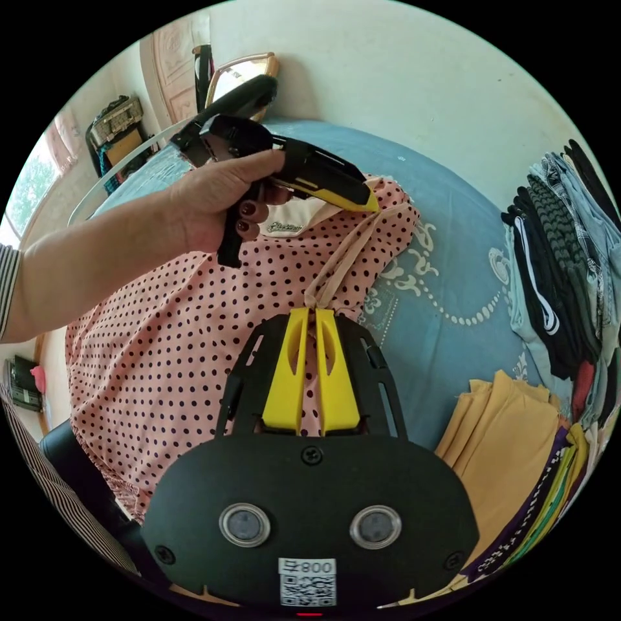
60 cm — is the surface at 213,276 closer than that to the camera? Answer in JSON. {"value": true}
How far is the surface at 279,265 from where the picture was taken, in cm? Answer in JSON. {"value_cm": 24.9}
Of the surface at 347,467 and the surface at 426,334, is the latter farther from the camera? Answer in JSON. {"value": true}
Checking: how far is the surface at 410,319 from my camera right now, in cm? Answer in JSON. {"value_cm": 23.6}
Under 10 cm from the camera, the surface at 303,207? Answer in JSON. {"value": false}
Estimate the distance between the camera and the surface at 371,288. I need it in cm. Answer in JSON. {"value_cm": 25.0}
